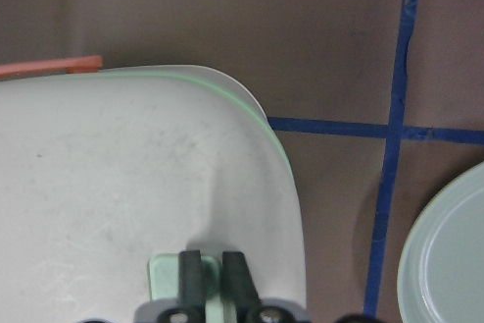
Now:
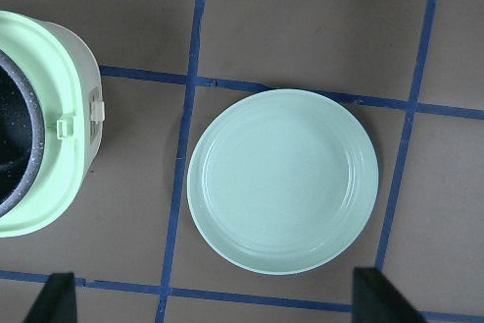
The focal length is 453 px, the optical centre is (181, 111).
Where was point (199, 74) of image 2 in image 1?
[406, 122]
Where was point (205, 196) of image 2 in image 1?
[420, 299]
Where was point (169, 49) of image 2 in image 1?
[360, 89]
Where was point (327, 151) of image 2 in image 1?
out of view
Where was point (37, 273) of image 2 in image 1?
out of view
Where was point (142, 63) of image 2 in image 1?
[321, 110]
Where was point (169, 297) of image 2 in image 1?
out of view
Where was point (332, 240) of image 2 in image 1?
out of view
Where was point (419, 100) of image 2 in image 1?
out of view
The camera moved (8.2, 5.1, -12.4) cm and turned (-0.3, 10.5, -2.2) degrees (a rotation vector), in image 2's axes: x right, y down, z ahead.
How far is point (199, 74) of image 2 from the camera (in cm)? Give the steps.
In image 1: (406, 122)
Lens distortion: small
Without the rotation = (406, 122) rotated by (0.3, -10.5, 2.2) degrees = (310, 125)
Shift in x = 310 − 199 = 111 px
Pixels from centre = 310 − 181 = 129 px
Depth = (focal length × move right − pixels from centre × move ahead) / shift = (453 × 8.2 − 129 × (-12.4)) / 111 = (3714.6 − (-1599.6)) / 111 = 5314.2 / 111 = 47.9 cm
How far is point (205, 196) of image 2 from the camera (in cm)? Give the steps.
In image 1: (420, 299)
Lens distortion: small
Without the rotation = (420, 299) rotated by (0.3, -10.5, 2.2) degrees = (315, 290)
Shift in x = 315 − 205 = 110 px
Pixels from centre = 315 − 181 = 134 px
Depth = (focal length × move right − pixels from centre × move ahead) / shift = (453 × 8.2 − 134 × (-12.4)) / 110 = (3714.6 − (-1661.6)) / 110 = 5376.2 / 110 = 48.9 cm
